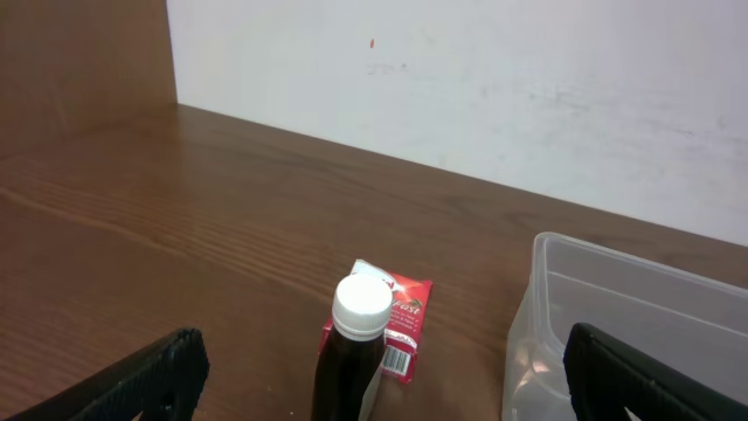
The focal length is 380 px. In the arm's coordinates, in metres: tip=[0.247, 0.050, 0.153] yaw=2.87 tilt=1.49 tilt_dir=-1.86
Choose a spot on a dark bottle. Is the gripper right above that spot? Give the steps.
Dark bottle: at (352, 354)
Going straight down, the gripper lands: below the image
Gap right in the image: about 0.002 m
Gap up in the image: about 0.064 m
Image right, in the arm's axes = (cos(yaw), sin(yaw)) = (cos(2.87), sin(2.87)) = (-0.963, 0.268)
Image up, in the arm's axes = (-sin(yaw), cos(yaw)) = (-0.268, -0.963)
Move = gap right * image right + gap up * image up = 0.002 * (-0.963, 0.268) + 0.064 * (-0.268, -0.963) = (-0.019, -0.061) m
New position = tip + move = (0.247, 0.050) + (-0.019, -0.061) = (0.228, -0.011) m
Length of the move = sqrt((-0.019)^2 + (-0.061)^2) = 0.064 m
Lined up (within 0.02 m)? 0.064 >= 0.02, so no
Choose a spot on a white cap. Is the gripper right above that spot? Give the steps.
White cap: at (362, 304)
Going straight down, the gripper lands: below the image
Gap right in the image: about 0.004 m
Gap up in the image: about 0.073 m
Image right, in the arm's axes = (cos(yaw), sin(yaw)) = (cos(2.87), sin(2.87)) = (-0.963, 0.268)
Image up, in the arm's axes = (-sin(yaw), cos(yaw)) = (-0.268, -0.963)
Move = gap right * image right + gap up * image up = 0.004 * (-0.963, 0.268) + 0.073 * (-0.268, -0.963) = (-0.023, -0.069) m
New position = tip + move = (0.247, 0.050) + (-0.023, -0.069) = (0.224, -0.019) m
Length of the move = sqrt((-0.023)^2 + (-0.069)^2) = 0.073 m
Lined up (within 0.02 m)? 0.073 >= 0.02, so no
